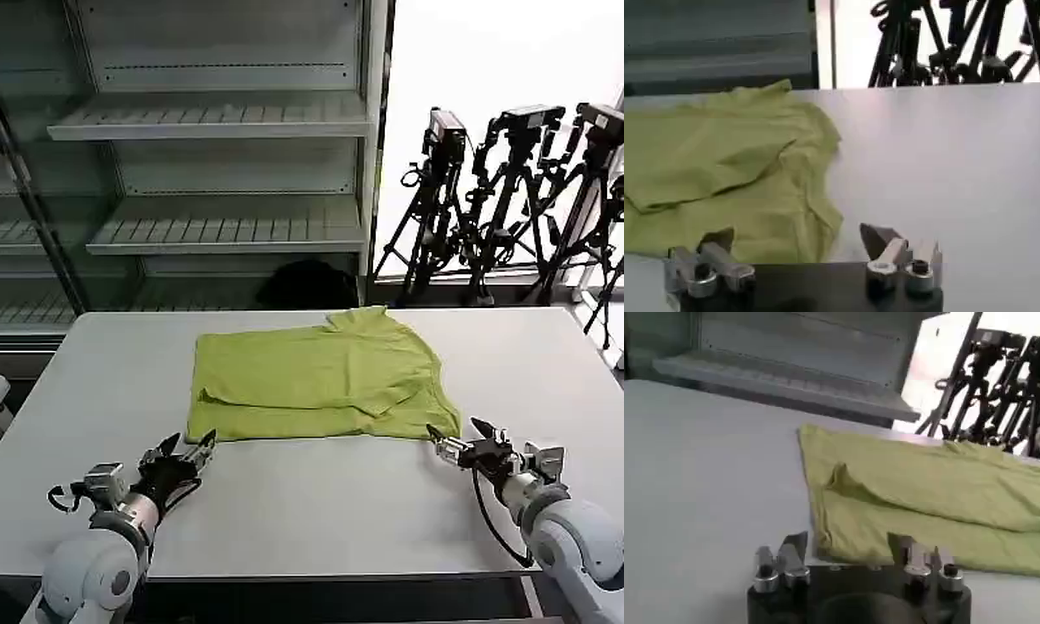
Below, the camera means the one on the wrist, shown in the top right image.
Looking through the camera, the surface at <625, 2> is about 122.1 cm away.
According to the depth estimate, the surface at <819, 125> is 40.7 cm from the camera.
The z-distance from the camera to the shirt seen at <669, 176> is 32.0 cm.
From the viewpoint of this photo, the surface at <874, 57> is 130.2 cm away.
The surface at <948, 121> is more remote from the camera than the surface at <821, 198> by 12.5 cm.
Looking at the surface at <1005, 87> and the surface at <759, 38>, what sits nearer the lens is the surface at <1005, 87>.
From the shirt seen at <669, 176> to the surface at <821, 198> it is 16.2 cm.
